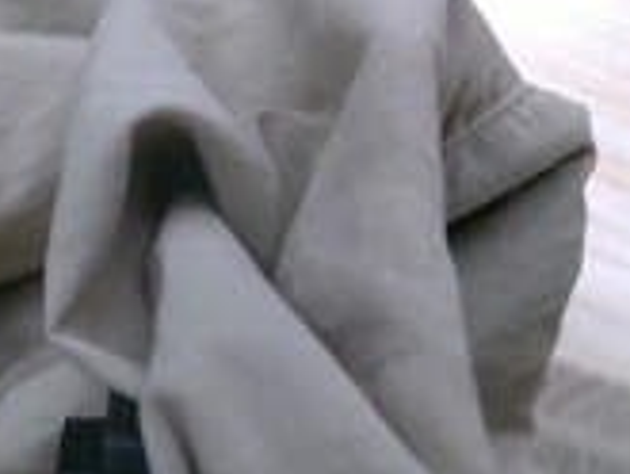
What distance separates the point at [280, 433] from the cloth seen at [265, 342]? around 0.4 in
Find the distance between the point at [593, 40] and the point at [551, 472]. around 7.1 in
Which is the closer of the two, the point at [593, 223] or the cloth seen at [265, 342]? the cloth seen at [265, 342]
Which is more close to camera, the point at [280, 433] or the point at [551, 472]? the point at [280, 433]
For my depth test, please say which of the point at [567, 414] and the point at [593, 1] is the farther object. the point at [593, 1]
